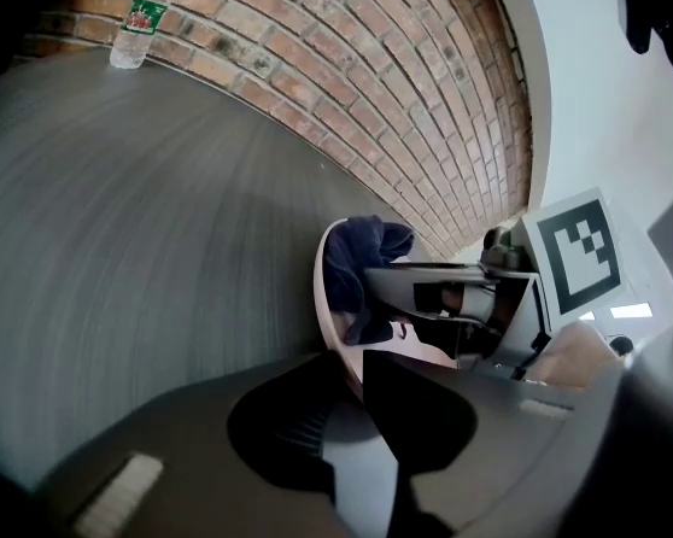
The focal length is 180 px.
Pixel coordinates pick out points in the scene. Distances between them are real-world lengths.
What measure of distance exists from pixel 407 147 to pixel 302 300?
569mm

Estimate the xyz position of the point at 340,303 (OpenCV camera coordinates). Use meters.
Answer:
(0.003, 0.028, 0.147)

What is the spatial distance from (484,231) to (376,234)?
1.290 metres

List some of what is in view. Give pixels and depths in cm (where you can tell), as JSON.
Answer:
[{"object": "cloth", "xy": [355, 263], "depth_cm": 15.2}, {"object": "brick wall", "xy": [416, 93]}, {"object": "water bottle", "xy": [139, 16]}]

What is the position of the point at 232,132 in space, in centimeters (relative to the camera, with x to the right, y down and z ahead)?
(-15.3, -19.7, 20.6)

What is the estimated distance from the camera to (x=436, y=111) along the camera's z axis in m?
0.379

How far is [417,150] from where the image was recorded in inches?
18.99

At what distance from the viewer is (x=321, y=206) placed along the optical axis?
0.264 metres

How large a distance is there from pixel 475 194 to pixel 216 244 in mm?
1006

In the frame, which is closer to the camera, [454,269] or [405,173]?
[454,269]

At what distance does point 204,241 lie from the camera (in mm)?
112

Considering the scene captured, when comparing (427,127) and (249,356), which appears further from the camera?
(427,127)

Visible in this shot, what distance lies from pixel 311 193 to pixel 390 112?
36.3 cm

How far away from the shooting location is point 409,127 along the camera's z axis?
1.366ft

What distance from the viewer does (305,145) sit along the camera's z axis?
38.9 centimetres

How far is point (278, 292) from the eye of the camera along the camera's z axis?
13.6cm

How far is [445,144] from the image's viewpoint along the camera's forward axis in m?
0.471

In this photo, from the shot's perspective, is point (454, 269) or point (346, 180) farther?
point (346, 180)
